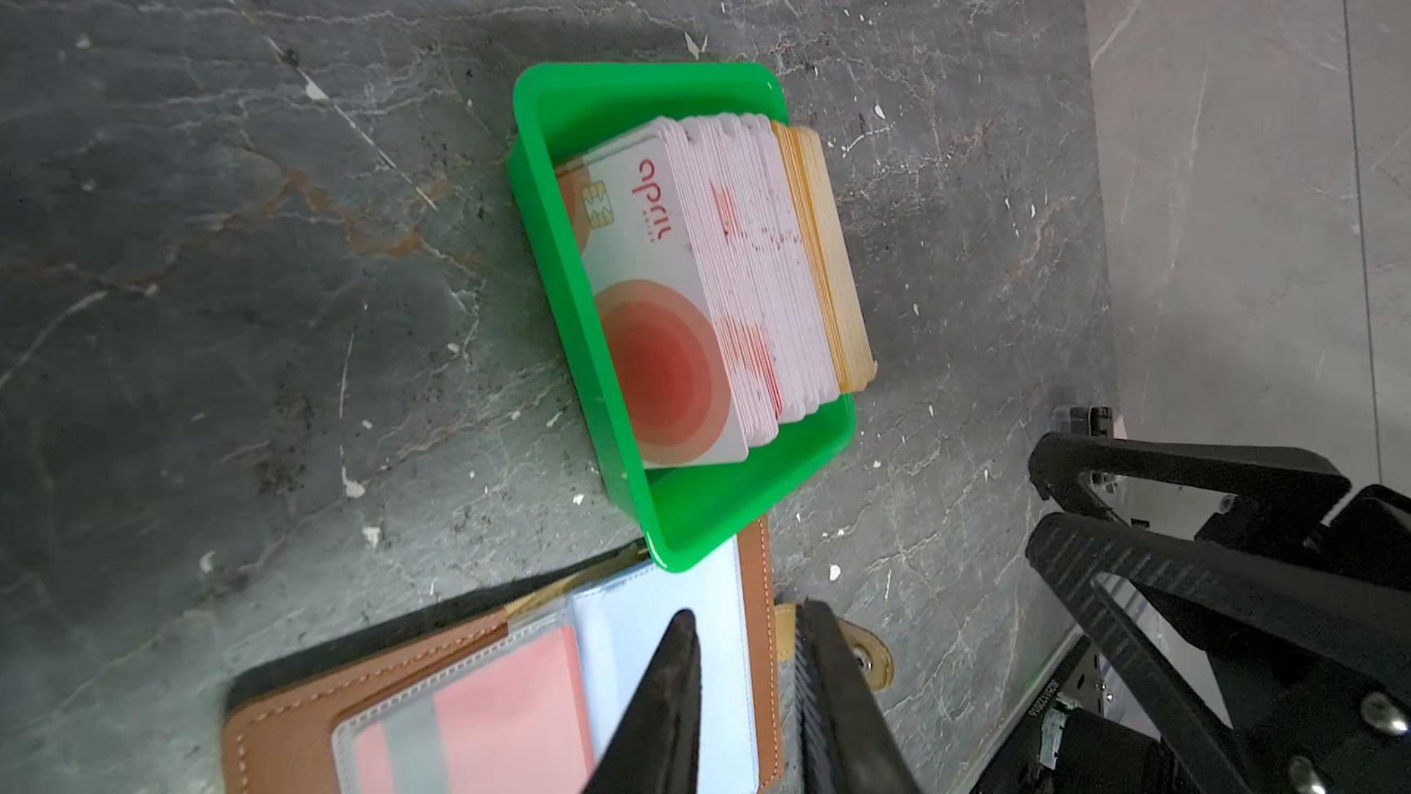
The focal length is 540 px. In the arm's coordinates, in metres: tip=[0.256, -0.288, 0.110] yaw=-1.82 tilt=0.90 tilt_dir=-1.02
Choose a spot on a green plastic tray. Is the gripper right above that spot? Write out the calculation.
Green plastic tray: at (578, 101)
Where the gripper would land: (536, 546)
Gap right in the image ≈ -0.010 m, ignoring height (the point only appears right of the landing spot because of the viewpoint)
Gap up in the image ≈ 0.115 m
Image right, in the arm's axes = (cos(yaw), sin(yaw)) = (cos(-1.82), sin(-1.82)) = (-0.247, -0.969)
Image up, in the arm's axes = (-sin(yaw), cos(yaw)) = (0.969, -0.247)
Move = gap right × image right + gap up × image up = -0.010 × (-0.247, -0.969) + 0.115 × (0.969, -0.247) = (0.114, -0.019) m
Goal = tip + move = (0.256, -0.288) + (0.114, -0.019) = (0.370, -0.307) m
Length of the move = √(0.114² + (-0.019)²) = 0.116 m
Lined up (within 0.02 m)? 0.116 ≥ 0.02, so no
